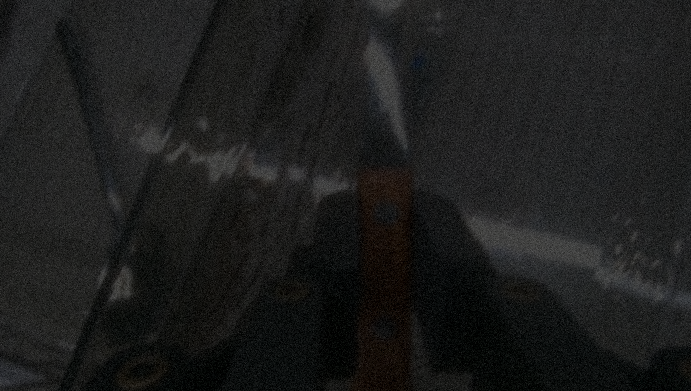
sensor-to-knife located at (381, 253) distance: 86 mm
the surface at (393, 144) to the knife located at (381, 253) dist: 23 mm
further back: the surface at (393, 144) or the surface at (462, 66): the surface at (462, 66)
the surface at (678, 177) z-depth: 171 mm
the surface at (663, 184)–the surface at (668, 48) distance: 65 mm
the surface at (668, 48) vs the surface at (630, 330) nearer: the surface at (630, 330)
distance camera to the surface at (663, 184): 171 mm
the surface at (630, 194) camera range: 172 mm
